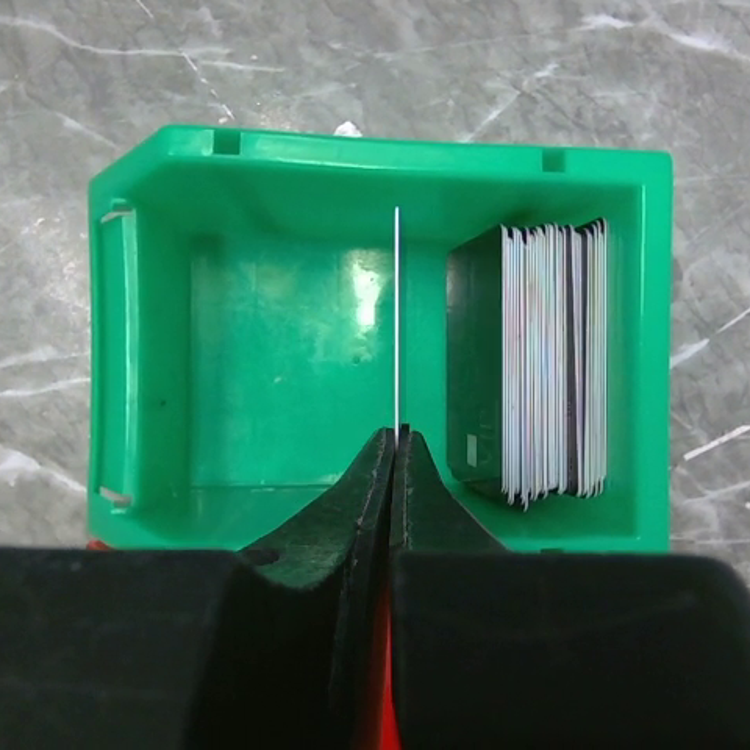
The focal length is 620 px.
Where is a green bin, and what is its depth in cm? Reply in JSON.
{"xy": [242, 242], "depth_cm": 23.8}
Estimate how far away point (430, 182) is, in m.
0.173
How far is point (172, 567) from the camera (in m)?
0.033
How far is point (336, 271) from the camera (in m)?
0.242
